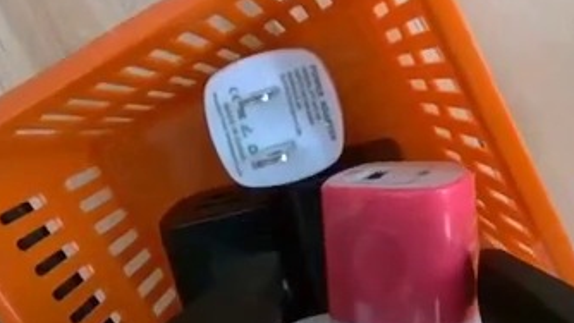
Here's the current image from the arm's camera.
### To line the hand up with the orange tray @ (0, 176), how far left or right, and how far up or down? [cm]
left 9.0, up 1.1

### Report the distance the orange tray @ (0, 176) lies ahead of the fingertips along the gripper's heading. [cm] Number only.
2.5

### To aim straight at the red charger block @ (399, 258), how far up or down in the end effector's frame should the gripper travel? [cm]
up 0.7

